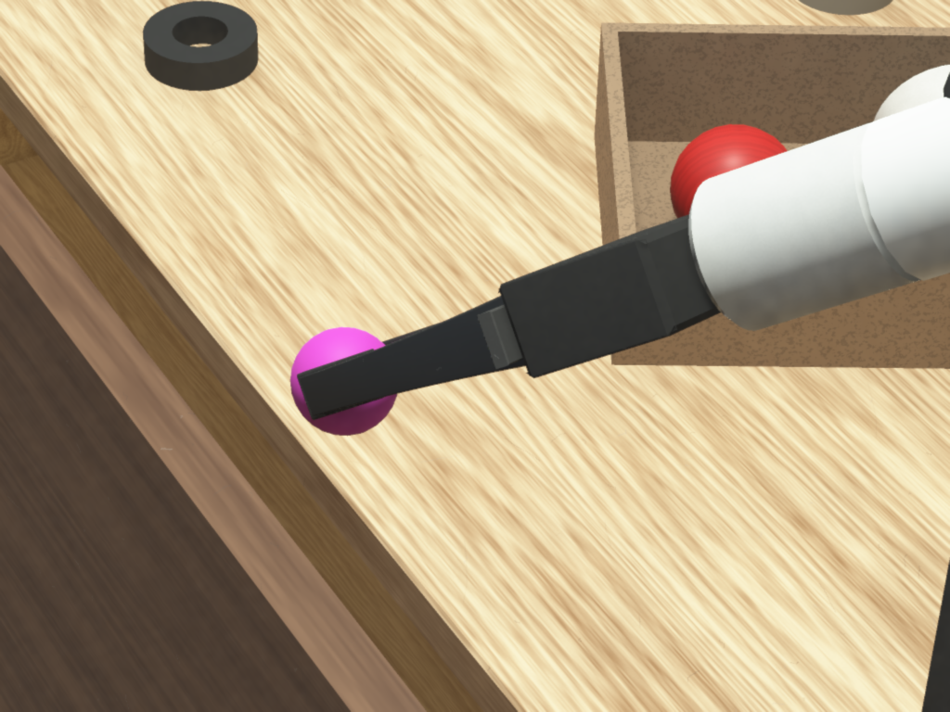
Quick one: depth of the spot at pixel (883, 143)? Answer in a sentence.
Seen from the camera, the spot at pixel (883, 143) lies at a depth of 0.86 meters.

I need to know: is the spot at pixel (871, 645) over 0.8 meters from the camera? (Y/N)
Y

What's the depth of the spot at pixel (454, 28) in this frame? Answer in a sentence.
The camera depth at the spot at pixel (454, 28) is 1.62 meters.

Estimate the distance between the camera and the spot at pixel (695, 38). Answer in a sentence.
Looking through the camera, the spot at pixel (695, 38) is about 1.48 meters away.

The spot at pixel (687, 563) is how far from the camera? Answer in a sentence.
Relative to the camera, the spot at pixel (687, 563) sits at a depth of 1.27 meters.

